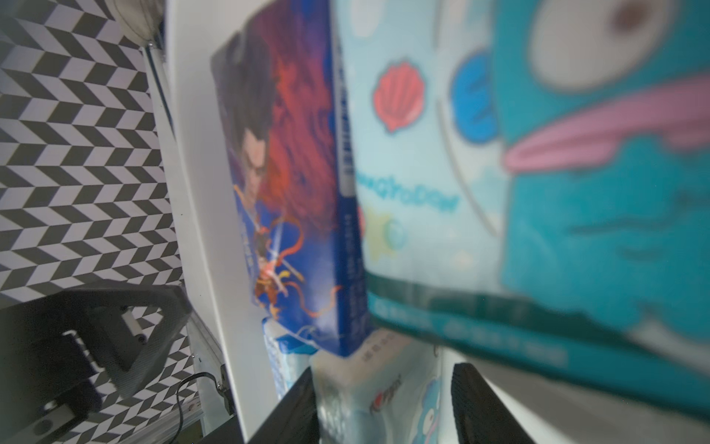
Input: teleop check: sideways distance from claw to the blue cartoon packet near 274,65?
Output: left: 24 millimeters
